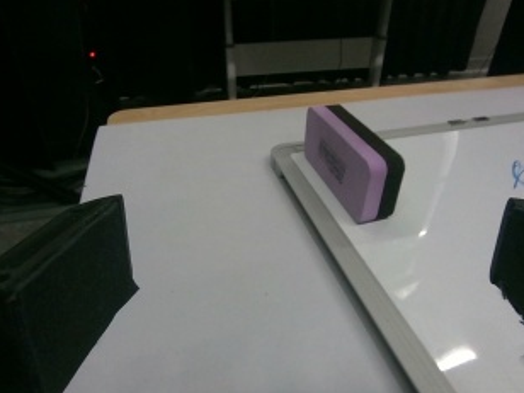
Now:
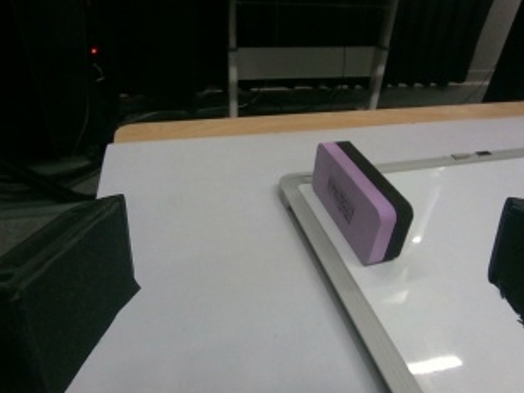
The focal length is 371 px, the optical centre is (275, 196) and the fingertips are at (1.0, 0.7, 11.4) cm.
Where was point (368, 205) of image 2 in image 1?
[357, 159]
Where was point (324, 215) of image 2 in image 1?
[316, 179]
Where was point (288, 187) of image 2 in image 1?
[280, 156]
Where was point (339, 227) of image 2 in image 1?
[331, 188]
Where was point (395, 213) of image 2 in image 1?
[386, 165]
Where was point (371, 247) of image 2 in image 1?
[363, 202]
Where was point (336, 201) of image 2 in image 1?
[326, 163]
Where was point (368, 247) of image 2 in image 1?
[360, 203]
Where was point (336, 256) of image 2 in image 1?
[329, 217]
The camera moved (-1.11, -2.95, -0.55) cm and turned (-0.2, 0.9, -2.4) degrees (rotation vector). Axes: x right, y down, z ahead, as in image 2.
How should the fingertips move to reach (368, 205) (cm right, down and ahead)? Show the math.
Match in image 1: (357, 159)
Lens distortion: small
Without the rotation = (357, 159) rotated by (0.2, -0.9, 2.4) degrees = (352, 161)
Shift in y = 161 − 205 = -44 px
Pixels from centre = 161 − 196 = -35 px
Depth = (focal length × move down − pixels from centre × move ahead) / shift = (371 × (-2.95) − (-35) × (-0.55)) / (-44) = (-1094.45 − 19.25) / (-44) = -1113.7 / (-44) = 25.3 cm
Right of the camera = (x − centre x) × depth / focal length = (368 − 275) × 25.3 / 371 = 6.3 cm
Down from the camera = (y − centre y) × depth / focal length = (205 − 196) × 25.3 / 371 = 0.6 cm
Offset = (right, down, depth) − fingertips = (6.3, 0.6, 25.3) − (1.0, 0.7, 11.4) = (5.3, -0.1, 13.9) cm
Would closing now pinch that exact spot? no
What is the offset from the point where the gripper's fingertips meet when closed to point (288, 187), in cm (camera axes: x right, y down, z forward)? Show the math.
Match in image 1: (280, 156)
Lens distortion: small
Without the rotation = (280, 156) rotated by (0.2, -0.9, 2.4) degrees = (276, 155)
Shift in y = 155 − 187 = -32 px
Pixels from centre = 155 − 196 = -41 px
Depth = (focal length × move down − pixels from centre × move ahead) / shift = (371 × (-2.95) − (-41) × (-0.55)) / (-32) = (-1094.45 − 22.55) / (-32) = -1117 / (-32) = 34.9 cm
Right of the camera = (x − centre x) × depth / focal length = (288 − 275) × 34.9 / 371 = 1.2 cm
Down from the camera = (y − centre y) × depth / focal length = (187 − 196) × 34.9 / 371 = -0.8 cm
Offset = (right, down, depth) − fingertips = (1.2, -0.8, 34.9) − (1.0, 0.7, 11.4) = (0.2, -1.5, 23.5) cm
Would closing now pinch that exact spot? no
